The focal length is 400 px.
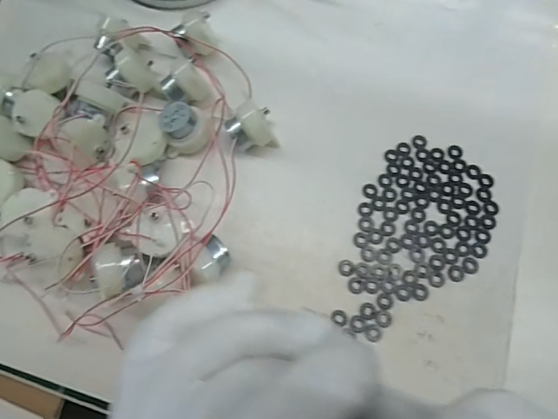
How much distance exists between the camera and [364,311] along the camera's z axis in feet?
0.86

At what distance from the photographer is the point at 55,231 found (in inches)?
9.72

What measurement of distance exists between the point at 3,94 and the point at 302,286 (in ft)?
0.81

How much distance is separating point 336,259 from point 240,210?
0.07 metres

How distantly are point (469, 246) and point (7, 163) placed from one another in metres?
0.31

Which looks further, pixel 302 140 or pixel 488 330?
pixel 302 140

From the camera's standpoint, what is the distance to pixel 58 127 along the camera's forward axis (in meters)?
0.26

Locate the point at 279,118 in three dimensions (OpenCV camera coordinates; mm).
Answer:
(0, -67, 294)

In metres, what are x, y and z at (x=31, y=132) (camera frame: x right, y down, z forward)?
(-0.173, -0.054, 0.269)

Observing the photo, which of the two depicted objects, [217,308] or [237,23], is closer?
[217,308]

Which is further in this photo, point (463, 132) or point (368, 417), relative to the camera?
point (463, 132)

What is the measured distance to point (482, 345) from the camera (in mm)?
255

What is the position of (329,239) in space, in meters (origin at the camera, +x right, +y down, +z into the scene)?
(0.034, 0.020, 0.274)

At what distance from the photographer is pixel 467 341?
255mm

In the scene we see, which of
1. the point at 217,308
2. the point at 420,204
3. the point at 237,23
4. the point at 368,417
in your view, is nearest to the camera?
the point at 368,417

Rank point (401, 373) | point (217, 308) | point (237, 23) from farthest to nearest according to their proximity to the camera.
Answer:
point (237, 23)
point (401, 373)
point (217, 308)

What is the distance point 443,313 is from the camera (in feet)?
0.85

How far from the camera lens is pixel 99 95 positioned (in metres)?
0.28

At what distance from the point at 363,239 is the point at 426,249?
0.137 feet

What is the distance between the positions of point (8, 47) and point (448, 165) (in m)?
0.35

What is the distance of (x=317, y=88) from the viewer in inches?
12.01

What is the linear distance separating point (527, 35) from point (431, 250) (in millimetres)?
191

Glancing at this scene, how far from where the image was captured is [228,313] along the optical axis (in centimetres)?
16.5
